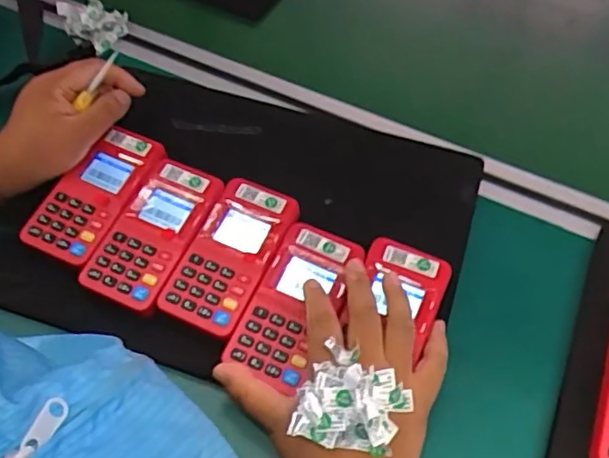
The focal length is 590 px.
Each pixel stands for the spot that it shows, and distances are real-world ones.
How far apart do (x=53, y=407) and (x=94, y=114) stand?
27.7 centimetres

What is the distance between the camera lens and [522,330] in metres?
0.434

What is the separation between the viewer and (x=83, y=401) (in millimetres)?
268

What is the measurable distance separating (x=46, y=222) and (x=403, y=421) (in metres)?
0.299

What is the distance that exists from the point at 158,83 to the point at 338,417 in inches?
14.26

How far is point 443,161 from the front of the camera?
0.506 metres

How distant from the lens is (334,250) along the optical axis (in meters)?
0.429

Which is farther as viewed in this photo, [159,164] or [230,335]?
[159,164]

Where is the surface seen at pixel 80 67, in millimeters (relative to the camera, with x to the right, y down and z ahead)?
(-173, -125, 455)

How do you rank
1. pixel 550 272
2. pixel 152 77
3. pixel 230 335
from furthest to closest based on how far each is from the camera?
pixel 152 77, pixel 550 272, pixel 230 335

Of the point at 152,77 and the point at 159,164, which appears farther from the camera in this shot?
the point at 152,77

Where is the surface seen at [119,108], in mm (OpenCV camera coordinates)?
(-149, -96, 472)

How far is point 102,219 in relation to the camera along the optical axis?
449 millimetres

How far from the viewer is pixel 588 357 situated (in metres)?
0.413

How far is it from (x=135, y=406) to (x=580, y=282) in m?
0.338

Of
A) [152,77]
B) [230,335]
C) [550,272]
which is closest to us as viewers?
[230,335]

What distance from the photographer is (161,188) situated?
46.3cm

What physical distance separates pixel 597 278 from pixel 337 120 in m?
0.251

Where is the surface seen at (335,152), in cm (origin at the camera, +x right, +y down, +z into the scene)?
(2.7, -6.7, 51.6)

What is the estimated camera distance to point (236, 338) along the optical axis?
402 mm

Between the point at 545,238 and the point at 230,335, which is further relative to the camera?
the point at 545,238

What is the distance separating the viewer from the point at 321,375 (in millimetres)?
340

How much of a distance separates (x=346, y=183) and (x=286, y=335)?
191 millimetres
